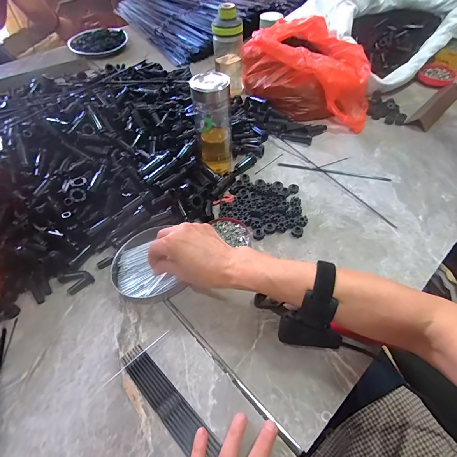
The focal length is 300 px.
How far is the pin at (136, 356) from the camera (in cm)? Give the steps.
Endpoints: (102, 386), (168, 330)
Physical span ≈ 11.2 cm
Span in the image = √((168 - 102)² + (386 - 330)²) = 87 px
Depth = focal length · physical span / span in the image = 300 · 11.2 / 87 = 38.6 cm
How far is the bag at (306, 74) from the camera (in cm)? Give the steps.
Endpoints: (242, 72), (371, 72)
Physical span ≈ 31.4 cm
Span in the image = 371 - 242 = 129 px
Depth = focal length · physical span / span in the image = 300 · 31.4 / 129 = 73.0 cm
